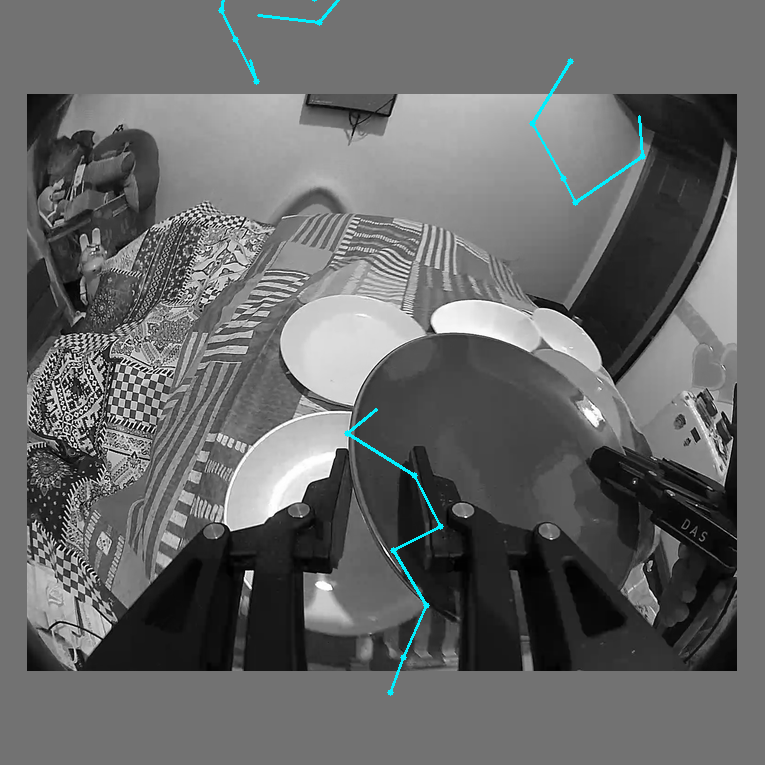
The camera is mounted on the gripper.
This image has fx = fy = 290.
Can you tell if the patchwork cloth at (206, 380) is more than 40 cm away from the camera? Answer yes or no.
No
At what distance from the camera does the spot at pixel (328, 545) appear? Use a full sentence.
In this image, the depth of the spot at pixel (328, 545) is roughly 6.9 cm.
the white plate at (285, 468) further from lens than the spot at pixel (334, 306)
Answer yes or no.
No
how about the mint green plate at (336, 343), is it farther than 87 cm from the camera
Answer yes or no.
No
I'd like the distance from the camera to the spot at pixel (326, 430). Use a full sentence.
The estimated depth of the spot at pixel (326, 430) from the camera is 25.3 cm.
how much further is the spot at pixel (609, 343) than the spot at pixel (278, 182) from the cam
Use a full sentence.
Along the viewing axis, the spot at pixel (609, 343) lies beyond the spot at pixel (278, 182) by 53.9 cm.
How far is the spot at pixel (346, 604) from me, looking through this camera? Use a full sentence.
Relative to the camera, the spot at pixel (346, 604) sits at a depth of 16.7 cm.
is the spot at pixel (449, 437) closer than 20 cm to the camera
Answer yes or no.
Yes
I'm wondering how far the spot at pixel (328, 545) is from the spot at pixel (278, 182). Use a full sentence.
The direct distance between the spot at pixel (278, 182) and the spot at pixel (328, 545) works out to 155.3 cm.
